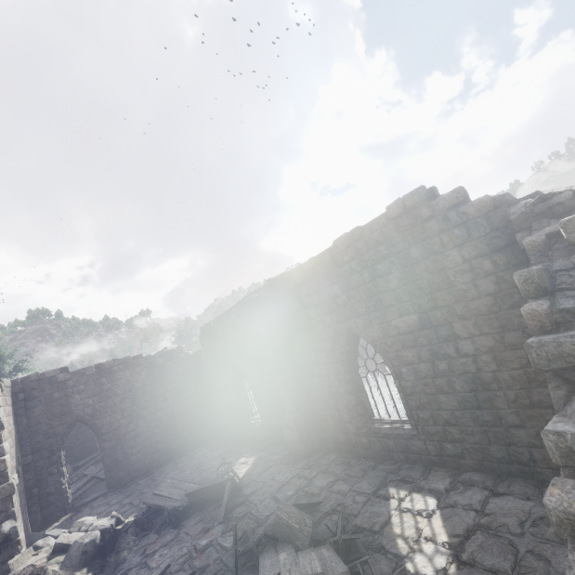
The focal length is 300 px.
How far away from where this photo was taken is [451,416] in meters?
7.57

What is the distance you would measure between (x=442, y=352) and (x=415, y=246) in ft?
9.01

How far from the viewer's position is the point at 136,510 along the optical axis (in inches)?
481

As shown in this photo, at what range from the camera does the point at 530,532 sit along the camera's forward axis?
532cm

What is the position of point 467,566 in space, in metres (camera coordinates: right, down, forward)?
(3.05, 4.74, 5.10)

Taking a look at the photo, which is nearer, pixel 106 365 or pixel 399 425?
pixel 399 425

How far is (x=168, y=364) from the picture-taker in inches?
744

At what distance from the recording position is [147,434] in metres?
17.1

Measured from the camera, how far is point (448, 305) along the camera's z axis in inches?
286

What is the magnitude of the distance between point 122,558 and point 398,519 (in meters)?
8.30

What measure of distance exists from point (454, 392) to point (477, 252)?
348cm

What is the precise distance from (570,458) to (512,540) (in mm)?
3760

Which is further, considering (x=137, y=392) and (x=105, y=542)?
(x=137, y=392)

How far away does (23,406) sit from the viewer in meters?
14.2

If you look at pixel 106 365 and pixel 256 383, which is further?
pixel 106 365

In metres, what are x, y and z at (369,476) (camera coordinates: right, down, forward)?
(2.38, 5.55, 8.72)

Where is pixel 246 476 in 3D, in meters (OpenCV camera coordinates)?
(-1.60, 7.39, 11.57)

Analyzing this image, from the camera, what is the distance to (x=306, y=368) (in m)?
11.5

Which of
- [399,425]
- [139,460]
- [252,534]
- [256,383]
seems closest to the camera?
[252,534]

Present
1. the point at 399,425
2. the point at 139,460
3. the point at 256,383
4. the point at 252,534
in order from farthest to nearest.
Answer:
the point at 139,460
the point at 256,383
the point at 399,425
the point at 252,534

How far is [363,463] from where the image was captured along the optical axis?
9554mm

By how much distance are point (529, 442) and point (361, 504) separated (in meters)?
4.12

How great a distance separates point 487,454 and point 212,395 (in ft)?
49.5
